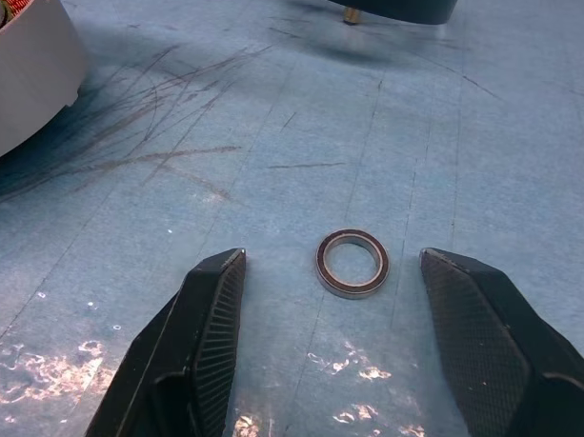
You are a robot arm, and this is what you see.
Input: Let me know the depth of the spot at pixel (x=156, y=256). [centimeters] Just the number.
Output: 10.6
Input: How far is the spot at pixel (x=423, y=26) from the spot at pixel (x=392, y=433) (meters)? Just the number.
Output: 0.181
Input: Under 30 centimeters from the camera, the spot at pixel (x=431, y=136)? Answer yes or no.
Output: yes
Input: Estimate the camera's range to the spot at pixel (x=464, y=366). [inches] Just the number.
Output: 3.2
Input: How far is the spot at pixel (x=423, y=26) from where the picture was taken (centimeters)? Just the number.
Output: 18.5
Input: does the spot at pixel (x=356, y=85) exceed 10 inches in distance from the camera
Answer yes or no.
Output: no
